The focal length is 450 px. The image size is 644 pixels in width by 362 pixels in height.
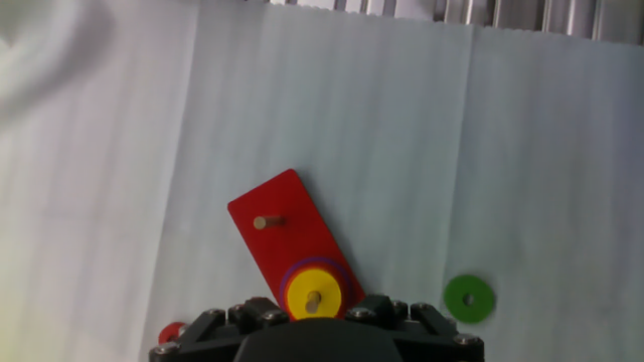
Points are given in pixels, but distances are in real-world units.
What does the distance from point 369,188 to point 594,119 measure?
17.8 cm

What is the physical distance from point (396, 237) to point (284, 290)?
0.093 metres

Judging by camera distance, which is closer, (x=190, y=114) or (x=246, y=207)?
(x=246, y=207)

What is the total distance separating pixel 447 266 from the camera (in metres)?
0.339

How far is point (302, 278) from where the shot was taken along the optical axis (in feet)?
0.996

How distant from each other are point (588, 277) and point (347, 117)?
8.38 inches

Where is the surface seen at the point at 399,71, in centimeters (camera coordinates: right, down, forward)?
(5.9, -8.3, 35.8)

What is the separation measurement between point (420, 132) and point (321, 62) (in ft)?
0.313

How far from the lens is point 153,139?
1.184 ft

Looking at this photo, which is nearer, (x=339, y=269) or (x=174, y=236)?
(x=339, y=269)

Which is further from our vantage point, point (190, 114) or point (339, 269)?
point (190, 114)

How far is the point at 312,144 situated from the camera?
355mm

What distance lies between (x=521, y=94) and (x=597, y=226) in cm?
11.3

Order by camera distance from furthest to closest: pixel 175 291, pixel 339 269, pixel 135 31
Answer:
pixel 135 31 > pixel 175 291 > pixel 339 269

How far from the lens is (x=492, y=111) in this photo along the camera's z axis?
1.151 ft

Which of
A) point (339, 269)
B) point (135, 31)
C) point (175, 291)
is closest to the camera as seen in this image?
point (339, 269)

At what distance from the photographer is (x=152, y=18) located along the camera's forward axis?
0.372 metres

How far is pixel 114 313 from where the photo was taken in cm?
34.7

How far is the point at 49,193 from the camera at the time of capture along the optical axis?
35.9 cm

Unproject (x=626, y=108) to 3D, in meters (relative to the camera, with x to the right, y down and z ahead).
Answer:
(0.229, -0.052, 0.347)

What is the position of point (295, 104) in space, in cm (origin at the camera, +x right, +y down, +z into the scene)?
(-2.4, -5.8, 35.9)

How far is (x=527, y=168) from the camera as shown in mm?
345

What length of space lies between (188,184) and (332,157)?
11.4 centimetres
